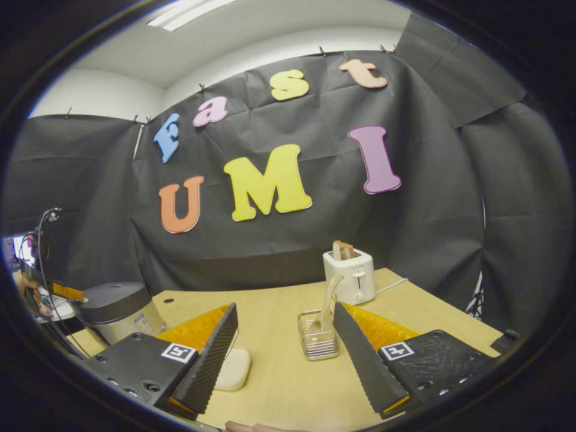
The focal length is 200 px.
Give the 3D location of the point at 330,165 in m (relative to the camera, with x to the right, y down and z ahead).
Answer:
(0.172, -0.233, 0.759)

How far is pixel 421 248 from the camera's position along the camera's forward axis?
0.667 m

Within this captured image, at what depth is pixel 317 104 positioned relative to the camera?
0.781 meters

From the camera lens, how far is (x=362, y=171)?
72.2cm

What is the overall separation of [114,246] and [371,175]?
1383mm

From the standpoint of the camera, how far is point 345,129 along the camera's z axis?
29.15 inches

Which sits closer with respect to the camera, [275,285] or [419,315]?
[419,315]

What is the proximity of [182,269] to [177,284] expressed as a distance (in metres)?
0.141

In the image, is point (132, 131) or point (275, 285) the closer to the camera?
point (275, 285)

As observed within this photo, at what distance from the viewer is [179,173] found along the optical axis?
932 mm

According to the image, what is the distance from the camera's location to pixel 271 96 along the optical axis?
2.718 feet

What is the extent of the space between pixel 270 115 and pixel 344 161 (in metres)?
0.432

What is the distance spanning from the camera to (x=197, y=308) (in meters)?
0.663

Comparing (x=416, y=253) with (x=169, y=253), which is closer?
(x=416, y=253)

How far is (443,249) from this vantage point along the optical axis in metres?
0.630

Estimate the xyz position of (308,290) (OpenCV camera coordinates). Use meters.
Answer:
(0.081, 0.326, 0.717)

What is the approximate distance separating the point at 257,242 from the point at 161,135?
3.311 ft
